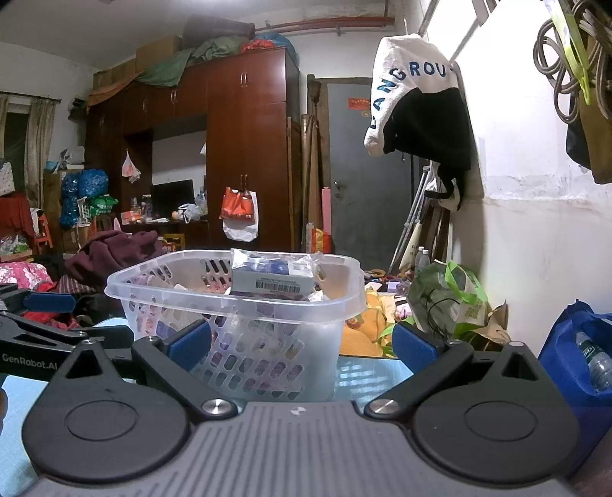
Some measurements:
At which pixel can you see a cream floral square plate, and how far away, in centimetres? no cream floral square plate visible
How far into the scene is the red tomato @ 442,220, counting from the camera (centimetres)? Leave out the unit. no red tomato visible
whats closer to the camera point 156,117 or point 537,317 point 537,317
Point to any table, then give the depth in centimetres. 363,373, 33 centimetres
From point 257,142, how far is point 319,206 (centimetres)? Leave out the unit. 84
